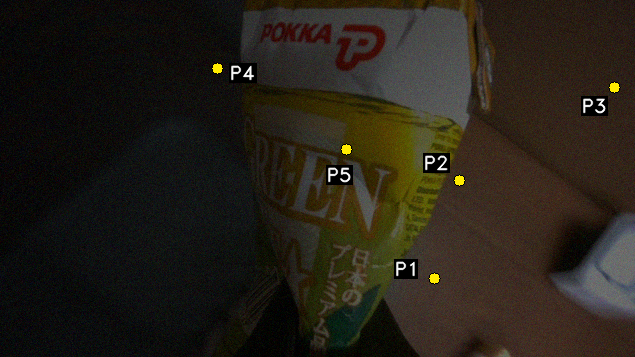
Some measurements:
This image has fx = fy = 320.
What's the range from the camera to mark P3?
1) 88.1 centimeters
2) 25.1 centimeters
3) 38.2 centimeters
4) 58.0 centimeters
3) 38.2 centimeters
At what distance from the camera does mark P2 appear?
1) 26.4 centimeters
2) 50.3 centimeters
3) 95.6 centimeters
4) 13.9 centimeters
2) 50.3 centimeters
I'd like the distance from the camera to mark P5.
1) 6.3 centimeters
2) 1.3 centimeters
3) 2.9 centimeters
1) 6.3 centimeters
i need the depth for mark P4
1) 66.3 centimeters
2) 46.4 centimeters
2) 46.4 centimeters
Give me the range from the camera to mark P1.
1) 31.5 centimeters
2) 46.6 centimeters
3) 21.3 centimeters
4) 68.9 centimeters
2) 46.6 centimeters
